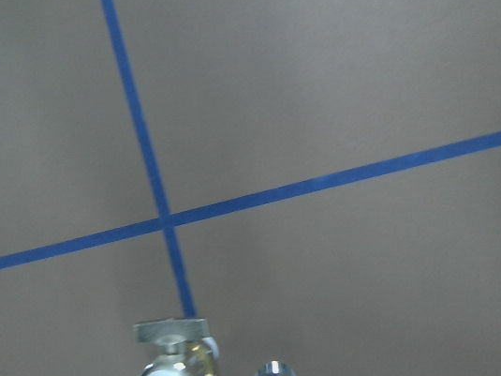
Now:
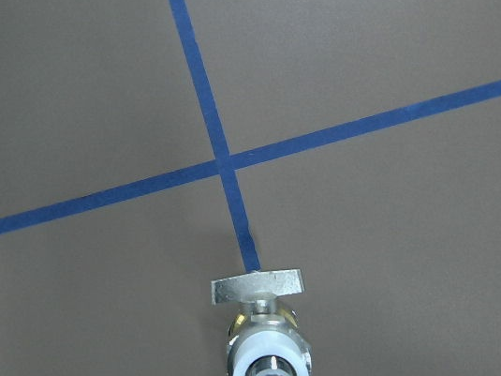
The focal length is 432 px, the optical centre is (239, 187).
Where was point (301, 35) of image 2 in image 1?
[231, 113]
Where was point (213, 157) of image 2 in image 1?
[157, 216]
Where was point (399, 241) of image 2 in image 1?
[310, 295]
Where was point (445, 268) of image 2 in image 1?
[351, 322]
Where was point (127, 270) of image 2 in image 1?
[87, 306]
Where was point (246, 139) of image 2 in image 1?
[184, 201]
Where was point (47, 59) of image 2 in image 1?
[29, 131]
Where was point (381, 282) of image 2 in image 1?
[294, 330]
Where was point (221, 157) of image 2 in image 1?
[163, 215]
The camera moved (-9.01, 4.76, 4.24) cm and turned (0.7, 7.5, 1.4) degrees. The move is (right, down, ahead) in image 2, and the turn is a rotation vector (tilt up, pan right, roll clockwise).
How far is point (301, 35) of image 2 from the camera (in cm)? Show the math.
In image 1: (231, 113)
Lens distortion: small
Without the rotation = (231, 113) rotated by (-0.7, -7.5, -1.4) degrees = (172, 119)
Parallax in x = 172 − 301 = -129 px
Pixels from centre = 172 − 239 = -67 px
Depth = (focal length × move right − pixels from centre × move ahead) ÷ parallax = (432 × (-9.01) − (-67) × 4.24) ÷ (-129) = (-3892.32 − (-284.08)) ÷ (-129) = -3608.24 ÷ (-129) = 28.0 cm
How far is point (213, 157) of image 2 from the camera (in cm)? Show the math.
In image 1: (157, 216)
Lens distortion: small
Without the rotation = (157, 216) rotated by (-0.7, -7.5, -1.4) degrees = (97, 225)
Parallax in x = 97 − 213 = -116 px
Pixels from centre = 97 − 239 = -142 px
Depth = (focal length × move right − pixels from centre × move ahead) ÷ parallax = (432 × (-9.01) − (-142) × 4.24) ÷ (-116) = (-3892.32 − (-602.08)) ÷ (-116) = -3290.24 ÷ (-116) = 28.4 cm
